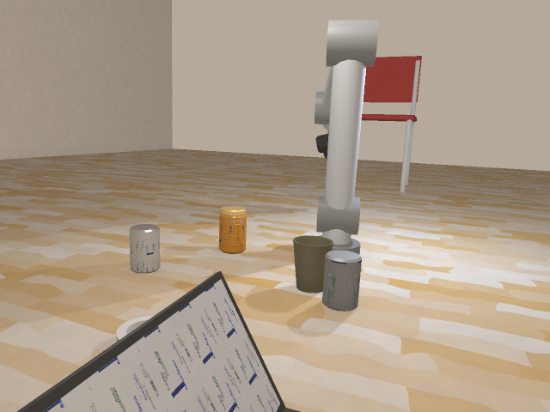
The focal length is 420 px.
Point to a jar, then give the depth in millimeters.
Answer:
(232, 229), 1201 millimeters

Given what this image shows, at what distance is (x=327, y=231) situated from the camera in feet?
4.11

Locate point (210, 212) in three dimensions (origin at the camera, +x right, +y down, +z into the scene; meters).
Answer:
(-0.275, 0.028, 1.783)

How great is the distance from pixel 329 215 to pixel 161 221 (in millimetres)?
680

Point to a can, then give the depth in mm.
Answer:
(144, 248), 1012 mm

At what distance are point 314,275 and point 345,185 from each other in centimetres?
33.9

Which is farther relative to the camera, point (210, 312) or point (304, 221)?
point (304, 221)

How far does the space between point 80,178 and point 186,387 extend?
2.53m

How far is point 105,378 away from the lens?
1.077 ft

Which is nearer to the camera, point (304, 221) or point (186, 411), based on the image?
point (186, 411)

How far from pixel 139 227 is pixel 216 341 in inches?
24.45

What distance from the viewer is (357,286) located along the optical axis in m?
0.87

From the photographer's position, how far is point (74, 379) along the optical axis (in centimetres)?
30.5

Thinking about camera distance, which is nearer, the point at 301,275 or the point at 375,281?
the point at 301,275

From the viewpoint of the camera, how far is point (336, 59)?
3.489 feet

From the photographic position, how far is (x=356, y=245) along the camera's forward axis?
1249 millimetres

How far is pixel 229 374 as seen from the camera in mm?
471

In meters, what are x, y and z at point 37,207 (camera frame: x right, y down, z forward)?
(-0.999, 0.006, 1.730)

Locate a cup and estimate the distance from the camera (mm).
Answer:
(310, 262), 938 mm

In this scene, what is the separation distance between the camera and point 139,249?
1010 millimetres
